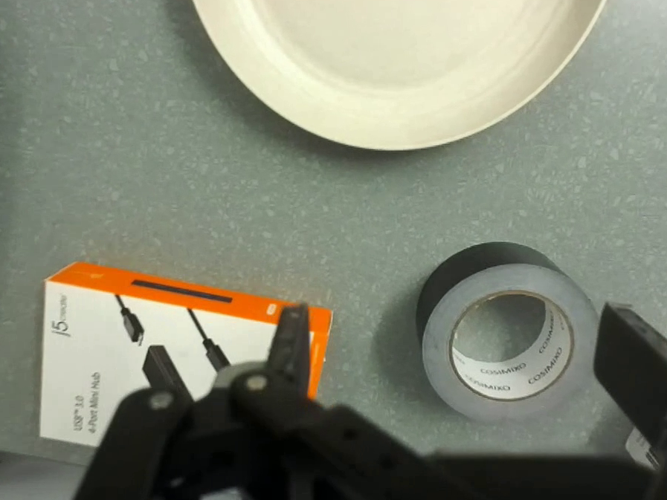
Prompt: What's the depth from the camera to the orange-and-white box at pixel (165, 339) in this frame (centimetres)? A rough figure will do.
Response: About 38 centimetres

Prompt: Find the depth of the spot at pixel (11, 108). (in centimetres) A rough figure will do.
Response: About 38 centimetres

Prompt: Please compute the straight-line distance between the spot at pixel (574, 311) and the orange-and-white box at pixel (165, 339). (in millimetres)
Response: About 274 millimetres

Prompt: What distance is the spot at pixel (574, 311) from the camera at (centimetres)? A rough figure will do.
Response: About 35 centimetres

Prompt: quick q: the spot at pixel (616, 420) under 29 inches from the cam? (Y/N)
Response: Y

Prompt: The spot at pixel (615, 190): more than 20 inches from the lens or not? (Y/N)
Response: N

